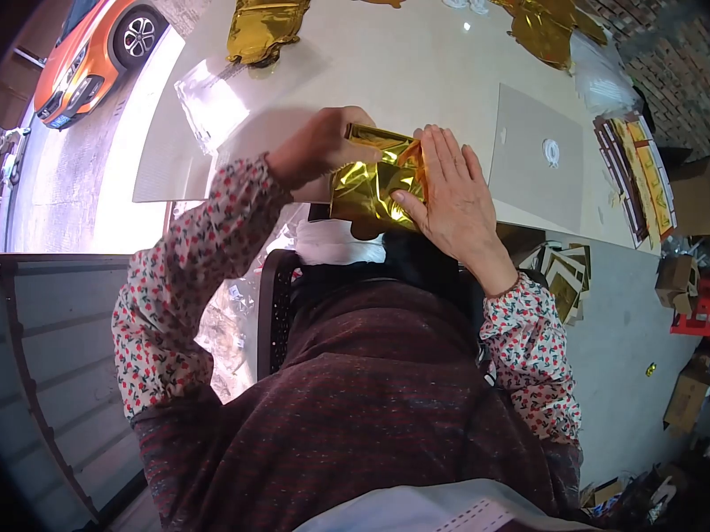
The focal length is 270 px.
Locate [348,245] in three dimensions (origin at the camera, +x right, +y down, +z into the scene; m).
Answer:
(-0.012, -0.038, 0.495)

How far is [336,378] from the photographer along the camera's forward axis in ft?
0.824

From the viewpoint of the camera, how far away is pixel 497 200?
29.6cm

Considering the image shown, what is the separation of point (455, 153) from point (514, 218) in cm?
10.9

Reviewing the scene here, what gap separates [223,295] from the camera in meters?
1.168

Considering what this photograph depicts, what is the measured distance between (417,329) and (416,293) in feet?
0.374

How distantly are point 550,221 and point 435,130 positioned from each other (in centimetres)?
19.5

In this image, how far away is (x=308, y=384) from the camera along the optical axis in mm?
243

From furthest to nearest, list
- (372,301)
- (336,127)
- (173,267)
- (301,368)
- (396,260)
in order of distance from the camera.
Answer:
(396,260), (372,301), (301,368), (336,127), (173,267)

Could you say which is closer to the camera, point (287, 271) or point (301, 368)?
point (301, 368)

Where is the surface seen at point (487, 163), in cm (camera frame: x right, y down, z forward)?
(16.7, -13.2, 30.1)

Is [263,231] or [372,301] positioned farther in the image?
[372,301]

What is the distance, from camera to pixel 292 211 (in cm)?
108.9

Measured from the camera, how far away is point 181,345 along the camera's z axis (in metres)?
0.226

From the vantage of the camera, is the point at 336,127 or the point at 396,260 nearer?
the point at 336,127

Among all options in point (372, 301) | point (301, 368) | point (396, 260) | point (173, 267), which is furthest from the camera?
point (396, 260)

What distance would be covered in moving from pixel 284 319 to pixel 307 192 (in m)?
0.288

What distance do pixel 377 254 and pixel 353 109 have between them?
0.306 meters

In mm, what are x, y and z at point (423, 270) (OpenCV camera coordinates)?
(117, 8, 457)

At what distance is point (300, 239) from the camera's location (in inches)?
20.81

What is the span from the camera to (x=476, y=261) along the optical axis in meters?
0.275

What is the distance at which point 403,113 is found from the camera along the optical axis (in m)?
0.308

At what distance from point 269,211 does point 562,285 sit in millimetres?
919
